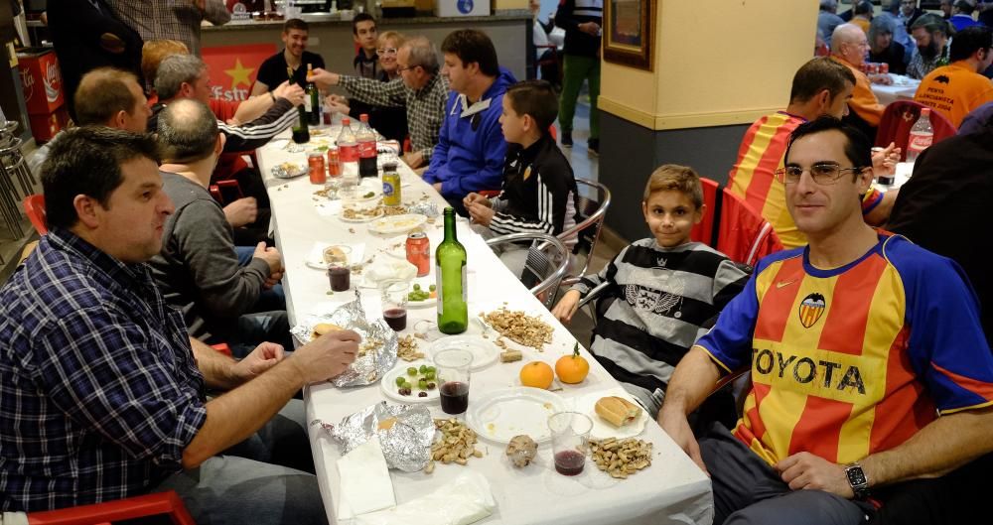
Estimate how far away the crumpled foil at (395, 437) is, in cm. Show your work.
Edges: (312, 423), (435, 435)
True size ≈ 25.6 cm
Size in pixels = sqrt((435 - 312)^2 + (435 - 423)^2) = 124 px
Focal length ≈ 730 px
Depth = focal length * true size / size in pixels = 730 * 25.6 / 124 = 150.7 cm
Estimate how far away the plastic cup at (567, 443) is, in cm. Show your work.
Edges: (570, 410), (570, 476)
True size ≈ 13.0 cm
Size in pixels = 476 - 410 = 66 px
Depth = focal length * true size / size in pixels = 730 * 13.0 / 66 = 143.8 cm
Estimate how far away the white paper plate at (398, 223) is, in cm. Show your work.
Edges: (369, 228), (427, 220)
True size ≈ 23.1 cm
Size in pixels = sqrt((427 - 369)^2 + (228 - 220)^2) = 59 px
Depth = focal length * true size / size in pixels = 730 * 23.1 / 59 = 285.8 cm
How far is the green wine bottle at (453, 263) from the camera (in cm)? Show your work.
Edges: (450, 207), (452, 334)
True size ≈ 35.2 cm
Size in pixels = sqrt((452 - 450)^2 + (334 - 207)^2) = 127 px
Depth = focal length * true size / size in pixels = 730 * 35.2 / 127 = 202.3 cm
